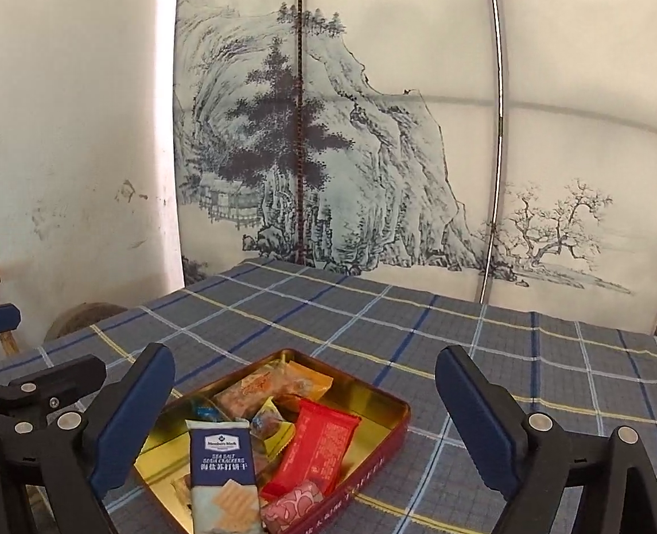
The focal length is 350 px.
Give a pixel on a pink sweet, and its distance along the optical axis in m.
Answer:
(294, 503), 0.224 m

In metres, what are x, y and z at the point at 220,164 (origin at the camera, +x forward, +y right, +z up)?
(0.999, -0.324, 0.308)

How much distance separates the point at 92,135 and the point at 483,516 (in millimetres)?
1242

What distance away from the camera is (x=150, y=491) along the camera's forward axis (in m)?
0.209

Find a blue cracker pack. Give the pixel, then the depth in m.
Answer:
(223, 468), 0.251 m

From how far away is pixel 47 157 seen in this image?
0.747 metres

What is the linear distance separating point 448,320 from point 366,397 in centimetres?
30.1

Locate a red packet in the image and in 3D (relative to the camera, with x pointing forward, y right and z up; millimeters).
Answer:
[317,445], at (289, -8, -161)

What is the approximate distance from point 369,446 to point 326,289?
16.78 inches

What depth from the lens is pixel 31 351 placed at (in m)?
0.401

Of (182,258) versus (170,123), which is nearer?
(170,123)

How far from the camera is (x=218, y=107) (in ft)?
3.085

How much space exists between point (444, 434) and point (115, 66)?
1.256 meters

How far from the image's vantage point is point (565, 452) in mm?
60

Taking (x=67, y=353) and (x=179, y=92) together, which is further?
(x=179, y=92)

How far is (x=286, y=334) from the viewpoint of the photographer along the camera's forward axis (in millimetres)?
551

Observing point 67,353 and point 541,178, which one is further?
point 541,178

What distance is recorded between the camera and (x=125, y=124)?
94.8 cm

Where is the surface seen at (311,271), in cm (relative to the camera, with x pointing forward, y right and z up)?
(83.1, -3.9, -1.2)

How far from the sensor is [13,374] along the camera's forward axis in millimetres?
340
